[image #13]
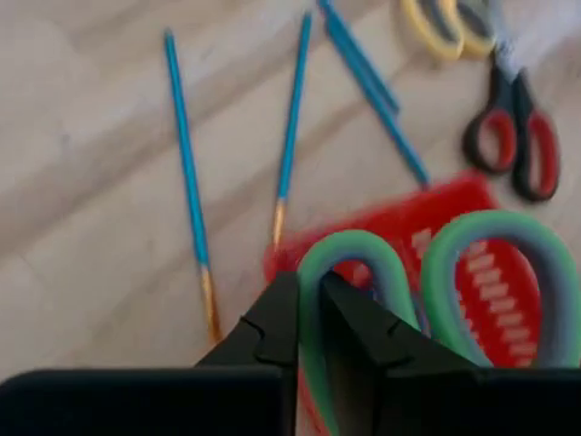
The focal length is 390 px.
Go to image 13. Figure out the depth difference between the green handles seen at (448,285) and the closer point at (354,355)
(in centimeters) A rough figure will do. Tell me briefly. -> 3 centimetres farther.
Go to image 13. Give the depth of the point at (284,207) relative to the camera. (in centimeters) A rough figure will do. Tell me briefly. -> Approximately 20 centimetres.
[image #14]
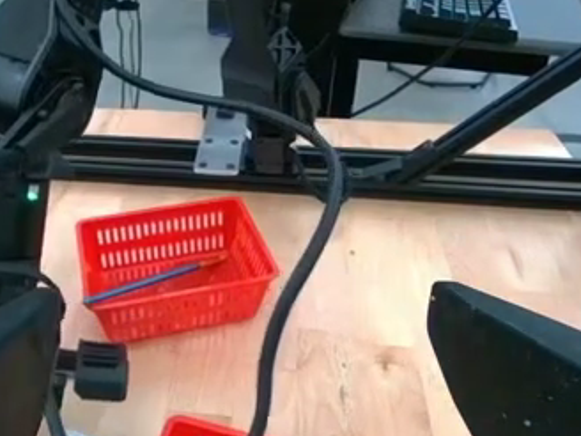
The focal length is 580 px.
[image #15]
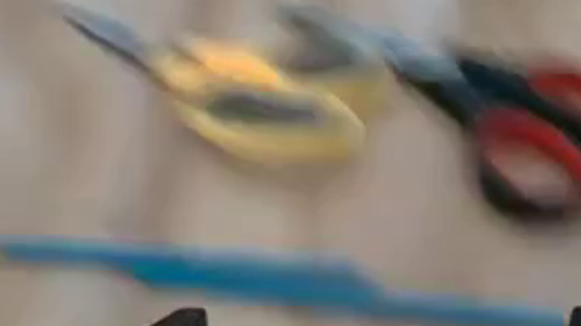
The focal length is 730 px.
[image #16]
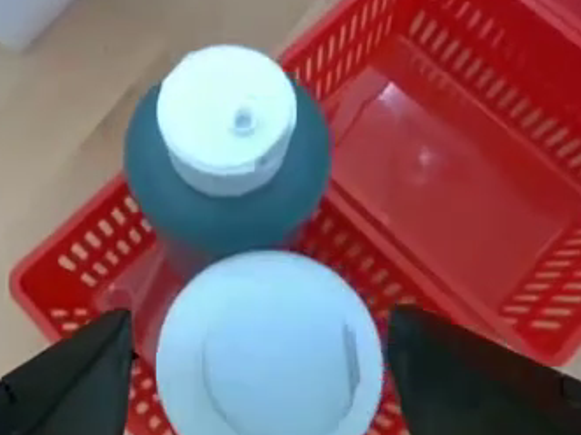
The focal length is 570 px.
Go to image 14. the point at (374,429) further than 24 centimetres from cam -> yes
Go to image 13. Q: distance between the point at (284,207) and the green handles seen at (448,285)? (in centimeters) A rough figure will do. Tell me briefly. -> 11 centimetres or so.
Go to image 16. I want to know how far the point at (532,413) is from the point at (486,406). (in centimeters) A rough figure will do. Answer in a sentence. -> My estimate is 1 centimetre.
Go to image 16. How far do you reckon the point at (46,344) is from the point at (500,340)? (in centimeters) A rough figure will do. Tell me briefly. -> 19 centimetres
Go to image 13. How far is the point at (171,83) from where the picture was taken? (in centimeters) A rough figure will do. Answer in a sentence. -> That's 20 centimetres.
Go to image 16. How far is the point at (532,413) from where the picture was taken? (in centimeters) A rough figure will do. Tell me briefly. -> Approximately 7 centimetres.
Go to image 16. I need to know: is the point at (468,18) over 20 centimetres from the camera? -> yes
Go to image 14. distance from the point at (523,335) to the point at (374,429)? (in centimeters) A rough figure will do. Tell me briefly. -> Looks like 36 centimetres.
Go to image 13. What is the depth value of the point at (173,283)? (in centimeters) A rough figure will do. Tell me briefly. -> Maybe 17 centimetres.
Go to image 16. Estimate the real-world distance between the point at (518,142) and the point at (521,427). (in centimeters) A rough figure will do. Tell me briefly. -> Around 25 centimetres, point to point.
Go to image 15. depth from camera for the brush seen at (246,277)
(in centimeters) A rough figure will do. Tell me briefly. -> Estimated at 23 centimetres.
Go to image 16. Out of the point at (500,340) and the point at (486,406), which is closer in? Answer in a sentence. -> The point at (486,406) is nearer.
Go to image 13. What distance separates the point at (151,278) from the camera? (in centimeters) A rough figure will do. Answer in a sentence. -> It's about 17 centimetres away.
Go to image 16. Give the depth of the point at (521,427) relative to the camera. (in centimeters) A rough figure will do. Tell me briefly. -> Depth: 7 centimetres.
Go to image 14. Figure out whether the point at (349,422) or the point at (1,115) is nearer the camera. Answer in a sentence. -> That's the point at (1,115).
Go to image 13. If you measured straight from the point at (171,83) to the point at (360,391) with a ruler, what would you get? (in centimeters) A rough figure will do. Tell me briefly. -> Close to 18 centimetres.
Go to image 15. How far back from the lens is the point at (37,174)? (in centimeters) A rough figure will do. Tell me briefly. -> Roughly 29 centimetres from the viewpoint.
